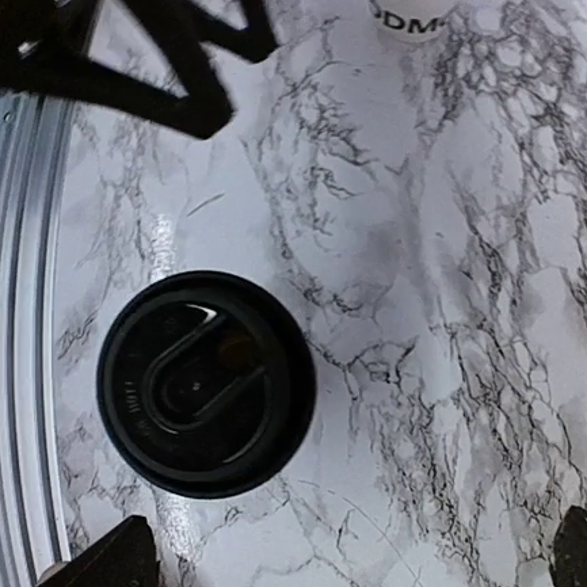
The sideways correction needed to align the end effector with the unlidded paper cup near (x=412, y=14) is 4cm to the right.
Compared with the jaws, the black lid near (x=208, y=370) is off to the left.
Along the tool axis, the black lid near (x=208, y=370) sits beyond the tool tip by 8cm.
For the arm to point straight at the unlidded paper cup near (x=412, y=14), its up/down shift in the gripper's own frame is 15cm up.
